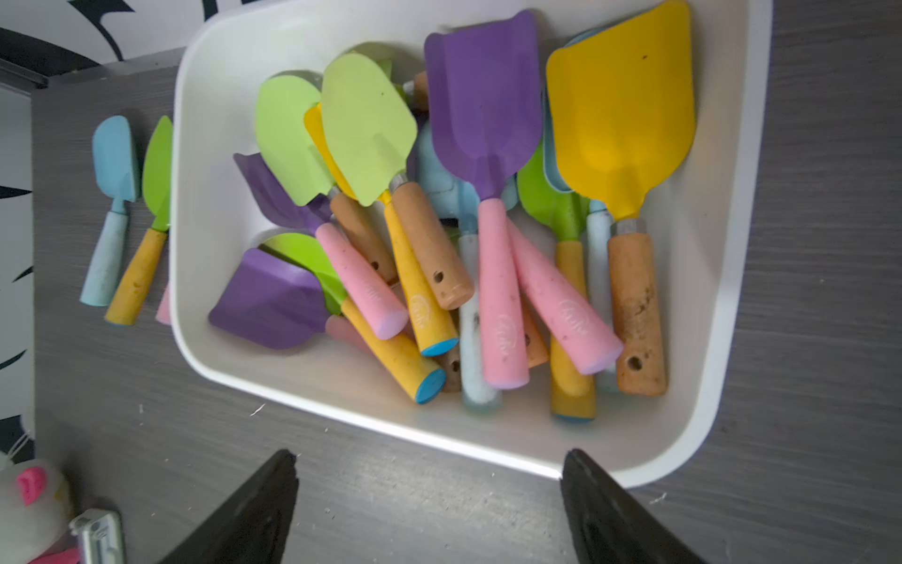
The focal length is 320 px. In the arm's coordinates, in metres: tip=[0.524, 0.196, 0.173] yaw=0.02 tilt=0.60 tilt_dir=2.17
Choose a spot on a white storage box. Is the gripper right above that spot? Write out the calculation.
White storage box: pixel (643, 435)
Spot straight below the gripper: (489, 387)
Error right in the picture ≈ 0.075 m
Error up in the picture ≈ -0.017 m
Picture right, in the arm's axes = (cos(yaw), sin(yaw)) = (cos(0.02), sin(0.02)) = (1.000, 0.020)
Picture up, in the arm's axes = (-sin(yaw), cos(yaw)) = (-0.020, 1.000)
Move = error right · picture right + error up · picture up = 0.075 · (1.000, 0.020) + (-0.017) · (-0.020, 1.000) = (0.075, -0.016) m
New position = tip + move = (0.524, 0.196) + (0.075, -0.016) = (0.599, 0.180) m
Distance to move = √(0.075² + (-0.016)²) = 0.077 m
Lined up (within 0.02 m)? 0.077 ≥ 0.02, so no
